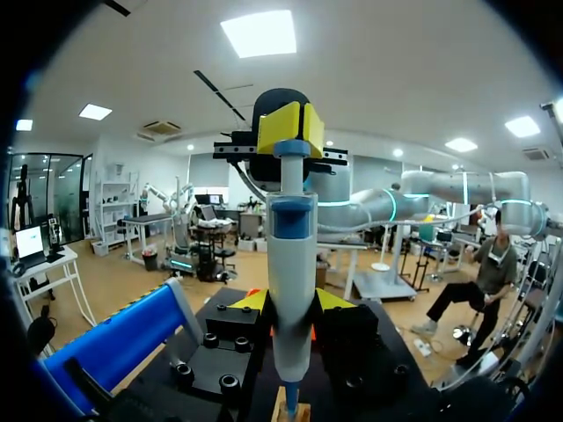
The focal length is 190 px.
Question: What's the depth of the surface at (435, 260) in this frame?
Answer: Depth: 335.5 cm.

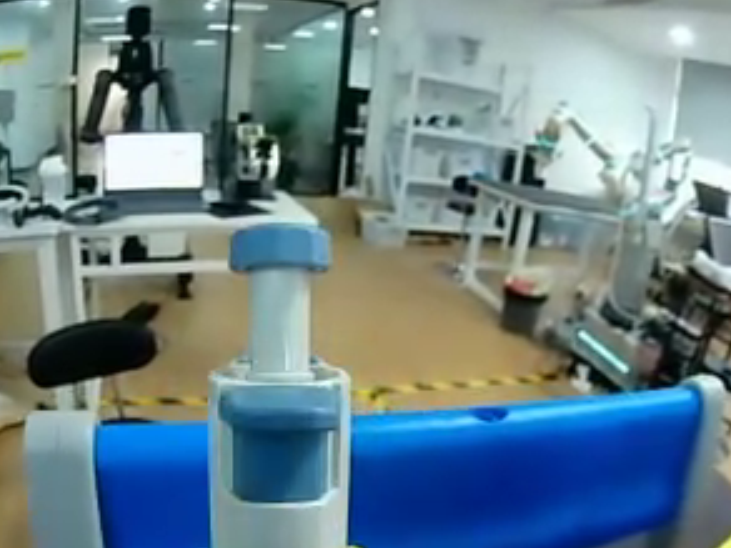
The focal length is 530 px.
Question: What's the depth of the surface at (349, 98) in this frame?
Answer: Depth: 569.2 cm.

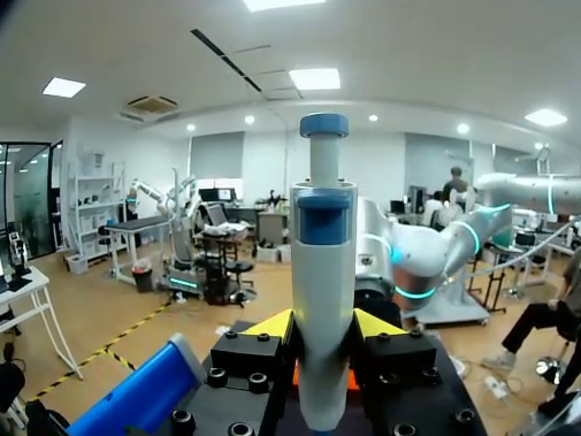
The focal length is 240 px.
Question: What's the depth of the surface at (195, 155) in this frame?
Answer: Depth: 596.7 cm.

